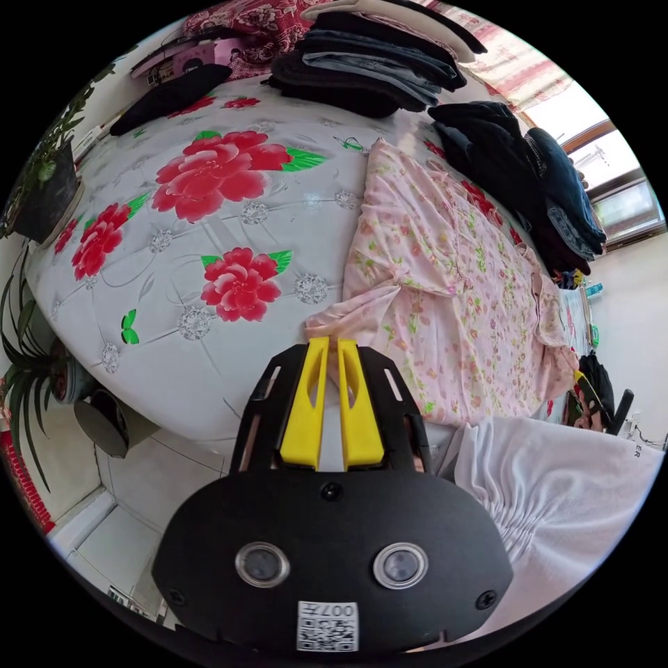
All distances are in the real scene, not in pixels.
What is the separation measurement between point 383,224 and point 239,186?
198 millimetres

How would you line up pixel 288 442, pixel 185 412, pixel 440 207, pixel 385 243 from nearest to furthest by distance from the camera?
1. pixel 288 442
2. pixel 185 412
3. pixel 385 243
4. pixel 440 207

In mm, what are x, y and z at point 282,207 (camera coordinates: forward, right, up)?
(207, -67, 165)

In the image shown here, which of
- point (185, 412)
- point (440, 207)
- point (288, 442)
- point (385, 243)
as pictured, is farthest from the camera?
point (440, 207)

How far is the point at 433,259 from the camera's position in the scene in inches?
9.08

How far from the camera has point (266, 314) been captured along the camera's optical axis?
0.623 ft

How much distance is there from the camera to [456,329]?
240mm

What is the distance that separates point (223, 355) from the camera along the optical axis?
171 mm

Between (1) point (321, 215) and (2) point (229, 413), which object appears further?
(1) point (321, 215)

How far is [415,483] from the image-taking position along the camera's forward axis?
0.05 m

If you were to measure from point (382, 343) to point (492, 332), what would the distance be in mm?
226

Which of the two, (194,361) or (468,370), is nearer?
(194,361)

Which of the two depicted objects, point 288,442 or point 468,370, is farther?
point 468,370

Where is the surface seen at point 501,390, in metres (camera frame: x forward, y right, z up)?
(0.271, 0.297, -0.090)

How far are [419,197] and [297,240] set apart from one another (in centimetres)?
20.6

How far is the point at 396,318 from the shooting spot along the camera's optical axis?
22.4 centimetres

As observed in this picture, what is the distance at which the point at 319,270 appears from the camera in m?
0.21

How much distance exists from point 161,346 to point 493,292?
0.49 metres

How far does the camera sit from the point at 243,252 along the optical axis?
191 millimetres

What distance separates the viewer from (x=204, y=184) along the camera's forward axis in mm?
182

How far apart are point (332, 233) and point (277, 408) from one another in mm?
216

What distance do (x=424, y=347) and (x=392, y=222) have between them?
6.35 inches

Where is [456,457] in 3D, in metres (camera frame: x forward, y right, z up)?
(0.207, 0.163, -0.159)
